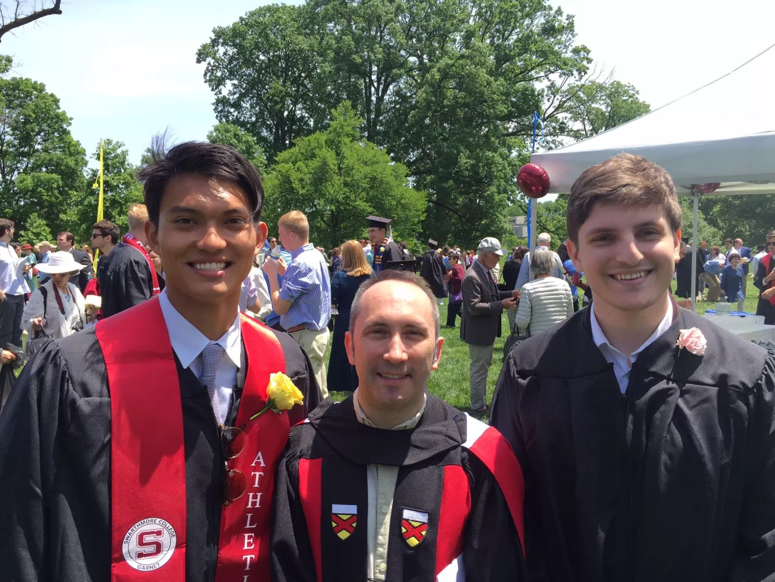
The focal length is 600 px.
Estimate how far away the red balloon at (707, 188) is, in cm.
755.9
